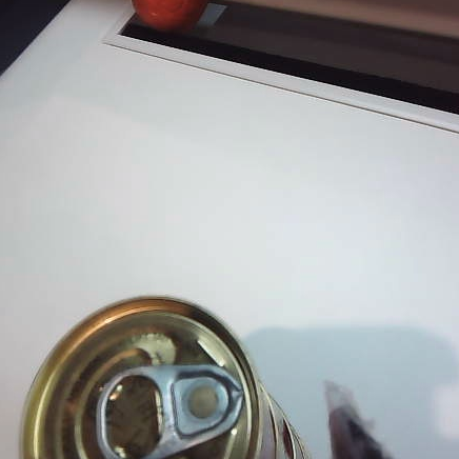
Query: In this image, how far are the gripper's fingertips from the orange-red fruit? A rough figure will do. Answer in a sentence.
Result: It's 40 cm.
